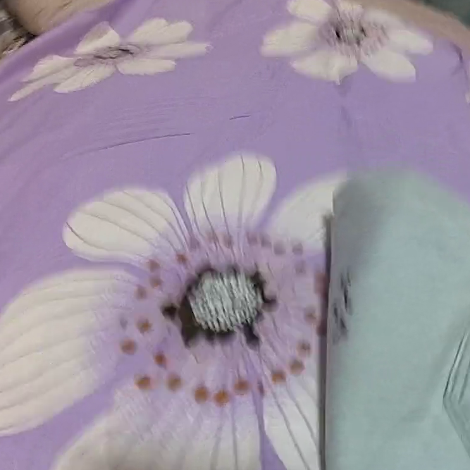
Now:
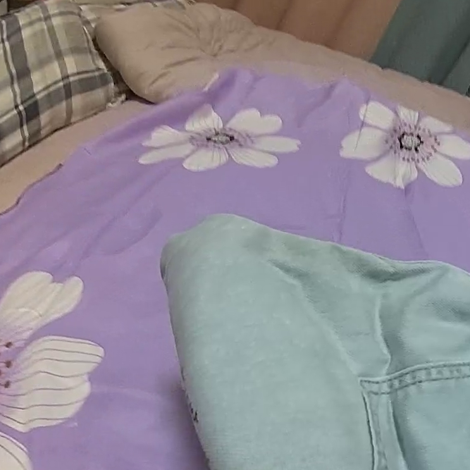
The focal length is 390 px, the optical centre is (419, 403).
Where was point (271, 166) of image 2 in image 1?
[166, 71]
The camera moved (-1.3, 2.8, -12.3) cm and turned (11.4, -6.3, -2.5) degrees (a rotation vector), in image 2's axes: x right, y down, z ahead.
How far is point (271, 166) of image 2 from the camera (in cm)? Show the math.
Same point in image 1: (166, 71)
Lens distortion: too large to triangulate
Estimated depth ≈ 42.0 cm
